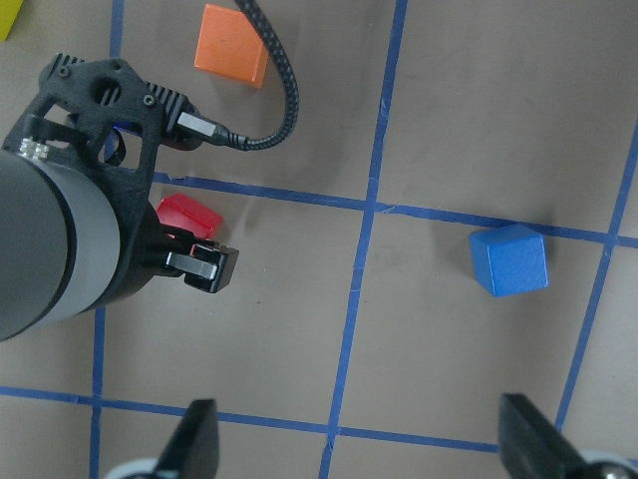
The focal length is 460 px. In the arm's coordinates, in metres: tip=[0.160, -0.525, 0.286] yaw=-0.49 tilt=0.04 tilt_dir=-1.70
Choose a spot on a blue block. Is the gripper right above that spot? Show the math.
Blue block: at (508, 254)
Where the gripper would land: (330, 255)
Error right in the image ≈ 0.152 m
Error up in the image ≈ 0.005 m
Image right, in the arm's axes = (cos(yaw), sin(yaw)) = (cos(-0.49), sin(-0.49)) = (0.882, -0.471)
Image up, in the arm's axes = (-sin(yaw), cos(yaw)) = (0.471, 0.882)
Move = error right · image right + error up · image up = 0.152 · (0.882, -0.471) + 0.005 · (0.471, 0.882) = (0.136, -0.067) m
Target = tip + move = (0.160, -0.525) + (0.136, -0.067) = (0.296, -0.592) m
Distance to move = √(0.136² + (-0.067)²) = 0.152 m
Lined up (within 0.02 m)? 0.152 ≥ 0.02, so no
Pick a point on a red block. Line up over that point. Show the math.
Red block: at (177, 210)
Where the gripper would land: (330, 255)
Error right in the image ≈ -0.128 m
Error up in the image ≈ 0.052 m
Image right, in the arm's axes = (cos(yaw), sin(yaw)) = (cos(-0.49), sin(-0.49)) = (0.882, -0.471)
Image up, in the arm's axes = (-sin(yaw), cos(yaw)) = (0.471, 0.882)
Move = error right · image right + error up · image up = -0.128 · (0.882, -0.471) + 0.052 · (0.471, 0.882) = (-0.088, 0.106) m
Target = tip + move = (0.160, -0.525) + (-0.088, 0.106) = (0.072, -0.419) m
Distance to move = √((-0.088)² + 0.106²) = 0.138 m
Lined up before the move (within 0.02 m)? 0.138 ≥ 0.02, so no
